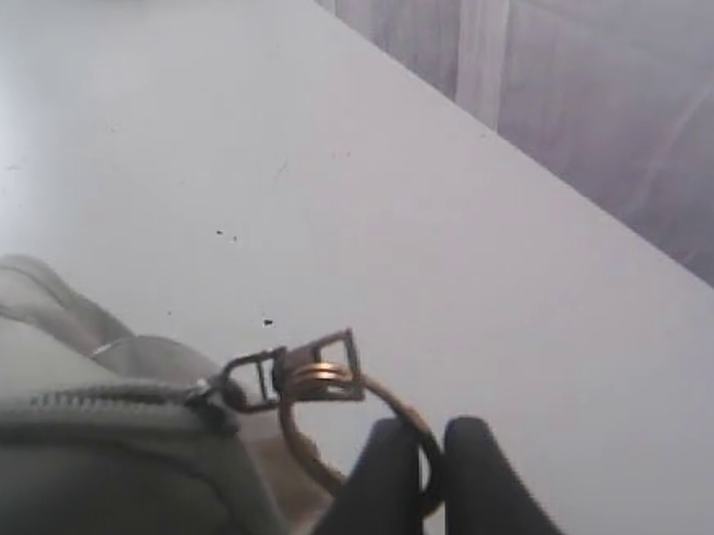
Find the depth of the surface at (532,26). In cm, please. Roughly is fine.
61 centimetres
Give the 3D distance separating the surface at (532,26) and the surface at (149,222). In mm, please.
323 millimetres
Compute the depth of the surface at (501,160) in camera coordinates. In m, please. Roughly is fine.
0.56 metres
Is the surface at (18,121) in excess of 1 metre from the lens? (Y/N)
N
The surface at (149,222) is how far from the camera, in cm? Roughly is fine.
51 centimetres
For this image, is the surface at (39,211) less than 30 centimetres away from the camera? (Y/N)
N
